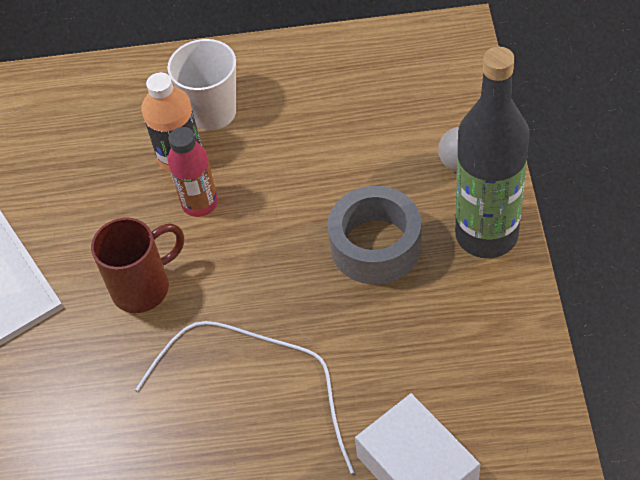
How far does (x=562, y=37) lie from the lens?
2.39 metres

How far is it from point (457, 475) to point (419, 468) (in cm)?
3.9

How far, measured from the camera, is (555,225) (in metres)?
2.12

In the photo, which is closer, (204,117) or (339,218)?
(339,218)

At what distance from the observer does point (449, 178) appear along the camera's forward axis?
56.05 inches

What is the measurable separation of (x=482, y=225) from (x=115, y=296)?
1.417ft

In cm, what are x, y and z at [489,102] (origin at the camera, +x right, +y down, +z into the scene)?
(17.3, -14.0, 116.1)

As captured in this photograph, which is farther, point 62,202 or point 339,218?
point 62,202

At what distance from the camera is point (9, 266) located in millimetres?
1398

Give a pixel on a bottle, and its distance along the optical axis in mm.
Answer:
(166, 114), 1381 mm

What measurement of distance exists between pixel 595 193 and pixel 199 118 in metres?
0.96

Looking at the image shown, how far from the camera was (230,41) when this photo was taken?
1.59m

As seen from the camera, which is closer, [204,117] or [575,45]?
[204,117]

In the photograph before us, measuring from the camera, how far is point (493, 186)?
1.24m

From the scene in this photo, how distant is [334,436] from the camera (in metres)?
1.24

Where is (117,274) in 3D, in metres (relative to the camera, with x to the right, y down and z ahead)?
(-0.227, 0.039, 1.279)

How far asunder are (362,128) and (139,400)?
46.0cm

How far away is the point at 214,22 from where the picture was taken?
2496mm
